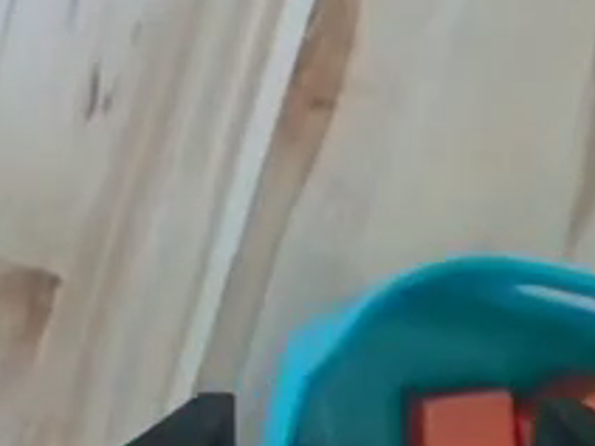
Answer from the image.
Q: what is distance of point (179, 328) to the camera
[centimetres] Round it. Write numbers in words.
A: Twenty-six centimetres
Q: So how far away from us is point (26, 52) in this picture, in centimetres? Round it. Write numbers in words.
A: Twenty-five centimetres
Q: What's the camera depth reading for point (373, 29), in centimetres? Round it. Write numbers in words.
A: Twenty-eight centimetres
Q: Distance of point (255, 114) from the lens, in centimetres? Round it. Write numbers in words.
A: Twenty-seven centimetres
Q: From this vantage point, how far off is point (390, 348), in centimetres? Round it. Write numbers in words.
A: Twenty-seven centimetres
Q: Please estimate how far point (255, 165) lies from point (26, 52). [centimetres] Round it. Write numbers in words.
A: Seven centimetres
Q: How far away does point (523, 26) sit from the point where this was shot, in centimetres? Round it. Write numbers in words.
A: Twenty-nine centimetres
